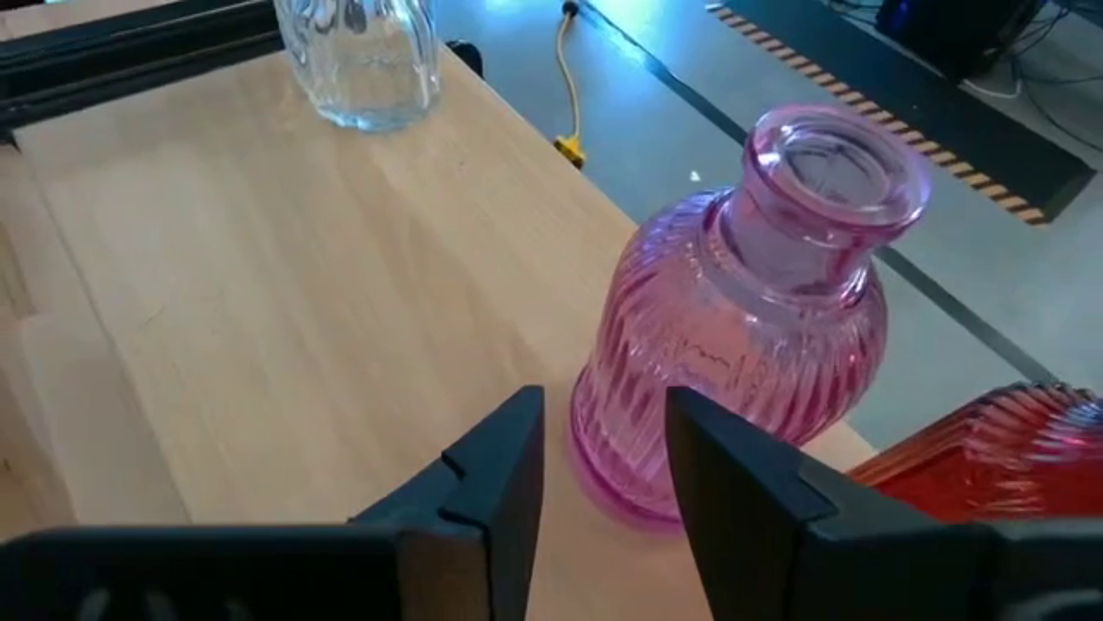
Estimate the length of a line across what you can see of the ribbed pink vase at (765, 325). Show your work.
Physical size ≈ 6.4 cm
Edge pixels: (616, 273), (878, 365)
Size in pixels = √((878 − 616)² + (365 − 273)²) = 278 px
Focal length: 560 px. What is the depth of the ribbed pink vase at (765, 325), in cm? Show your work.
Depth = focal length × physical size / size in pixels = 560 × 6.4 / 278 = 12.9 cm
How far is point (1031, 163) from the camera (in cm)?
192.6
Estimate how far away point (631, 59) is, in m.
2.06
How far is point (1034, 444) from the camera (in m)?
0.11
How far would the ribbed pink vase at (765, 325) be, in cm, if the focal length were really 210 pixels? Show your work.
Depth = focal length × physical size / size in pixels = 210 × 6.4 / 278 = 4.8 cm
